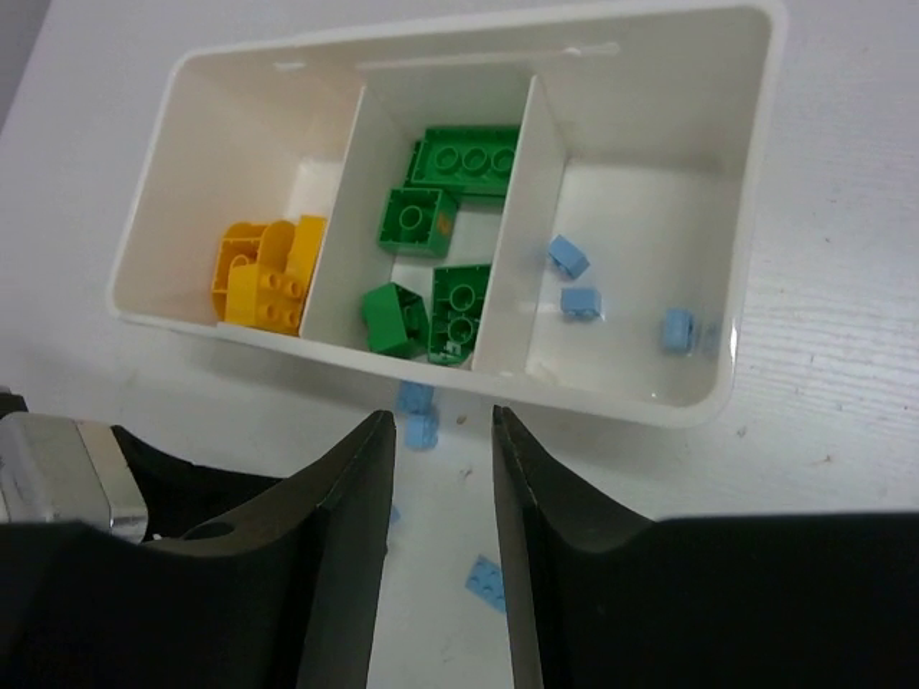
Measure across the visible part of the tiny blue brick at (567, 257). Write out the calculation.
Real size ≈ 2.1 cm
Edges: (551, 241), (582, 272)
Apparent size = √((582 - 551)² + (272 - 241)²) = 44 px
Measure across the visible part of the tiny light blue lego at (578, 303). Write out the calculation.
Real size ≈ 1.8 cm
Edges: (560, 303), (600, 303)
Apparent size = 600 - 560 = 40 px
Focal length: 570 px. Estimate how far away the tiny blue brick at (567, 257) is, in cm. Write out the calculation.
Depth = focal length · real size / apparent size = 570 · 2.1 / 44 = 27.2 cm
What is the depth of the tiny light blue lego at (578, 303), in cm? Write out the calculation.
Depth = focal length · real size / apparent size = 570 · 1.8 / 40 = 25.6 cm
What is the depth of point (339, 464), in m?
0.104
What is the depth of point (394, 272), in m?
0.313
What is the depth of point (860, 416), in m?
0.222
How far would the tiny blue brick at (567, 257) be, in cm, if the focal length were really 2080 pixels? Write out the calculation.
Depth = focal length · real size / apparent size = 2080 · 2.1 / 44 = 99.3 cm
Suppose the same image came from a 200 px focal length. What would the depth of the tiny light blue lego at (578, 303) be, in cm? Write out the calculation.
Depth = focal length · real size / apparent size = 200 · 1.8 / 40 = 9.0 cm
